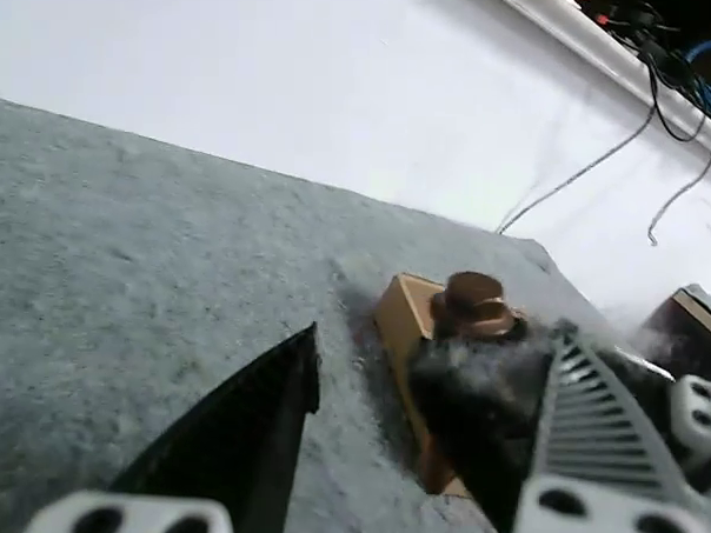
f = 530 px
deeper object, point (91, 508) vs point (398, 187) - Point (398, 187).
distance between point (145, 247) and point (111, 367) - 10.2 centimeters.
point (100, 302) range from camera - 27.9 centimeters.
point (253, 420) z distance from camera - 9.9 centimeters.
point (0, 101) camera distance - 37.8 centimeters.
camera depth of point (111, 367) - 25.1 centimeters.
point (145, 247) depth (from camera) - 33.2 centimeters.
